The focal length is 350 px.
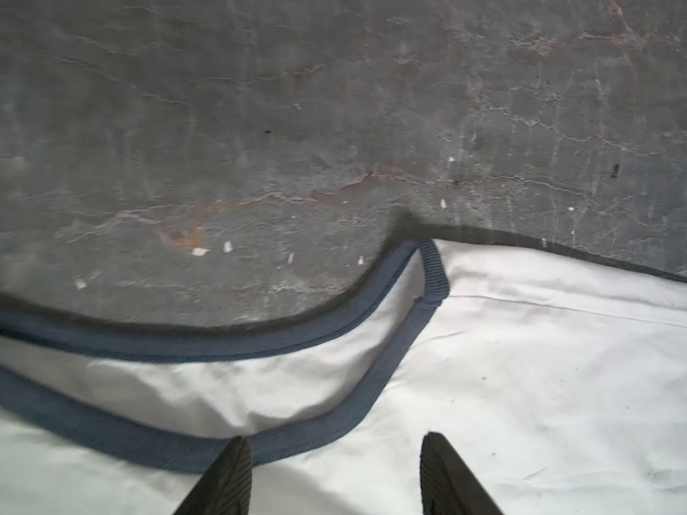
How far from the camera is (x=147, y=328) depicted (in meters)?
0.178

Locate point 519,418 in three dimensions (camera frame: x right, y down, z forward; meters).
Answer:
(0.114, 0.098, 0.227)

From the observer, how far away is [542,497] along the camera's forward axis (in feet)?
0.776

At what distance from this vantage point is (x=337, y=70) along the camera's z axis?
0.185 metres

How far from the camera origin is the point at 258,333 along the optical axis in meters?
0.189

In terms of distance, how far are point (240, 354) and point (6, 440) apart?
0.119 meters

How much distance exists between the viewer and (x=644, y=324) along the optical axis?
0.793ft

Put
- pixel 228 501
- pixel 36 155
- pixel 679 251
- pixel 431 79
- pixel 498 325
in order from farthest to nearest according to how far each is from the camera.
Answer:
1. pixel 679 251
2. pixel 498 325
3. pixel 431 79
4. pixel 36 155
5. pixel 228 501

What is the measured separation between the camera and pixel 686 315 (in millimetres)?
248

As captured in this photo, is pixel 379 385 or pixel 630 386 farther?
pixel 630 386

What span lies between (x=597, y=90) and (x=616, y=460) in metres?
0.233

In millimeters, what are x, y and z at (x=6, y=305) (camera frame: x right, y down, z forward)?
(-163, 22, 164)

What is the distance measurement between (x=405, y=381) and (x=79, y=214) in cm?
19.3

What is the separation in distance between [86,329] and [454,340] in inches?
7.95

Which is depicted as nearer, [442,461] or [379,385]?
[442,461]

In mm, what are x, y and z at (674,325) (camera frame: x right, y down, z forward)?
(230, 45, 247)

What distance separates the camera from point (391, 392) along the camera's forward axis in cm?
20.8

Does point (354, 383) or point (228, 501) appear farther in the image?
point (354, 383)

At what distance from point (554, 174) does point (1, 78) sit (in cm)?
29.4

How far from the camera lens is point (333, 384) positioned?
200mm

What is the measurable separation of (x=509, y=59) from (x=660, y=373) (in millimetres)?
227

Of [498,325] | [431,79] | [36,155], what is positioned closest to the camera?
[36,155]

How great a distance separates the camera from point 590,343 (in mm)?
234
